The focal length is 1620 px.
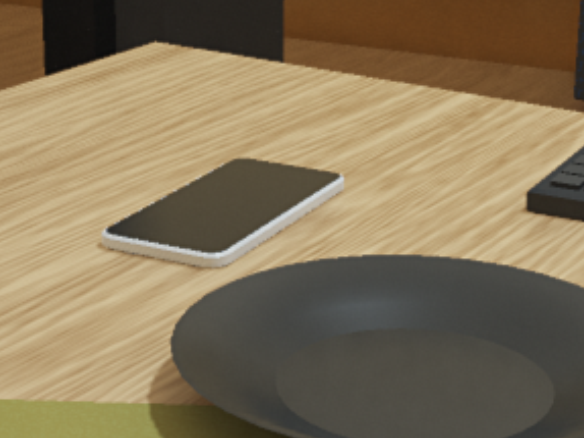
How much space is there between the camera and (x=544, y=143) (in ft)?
3.26

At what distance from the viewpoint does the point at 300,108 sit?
1.06 metres

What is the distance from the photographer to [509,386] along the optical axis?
0.66 meters

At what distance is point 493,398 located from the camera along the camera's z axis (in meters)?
0.65

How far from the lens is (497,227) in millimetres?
851

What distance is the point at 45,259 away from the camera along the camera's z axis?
0.80 meters

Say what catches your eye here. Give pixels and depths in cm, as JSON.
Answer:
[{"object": "phone", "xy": [222, 212], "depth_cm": 84.2}, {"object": "plate", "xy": [418, 355], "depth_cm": 68.5}]
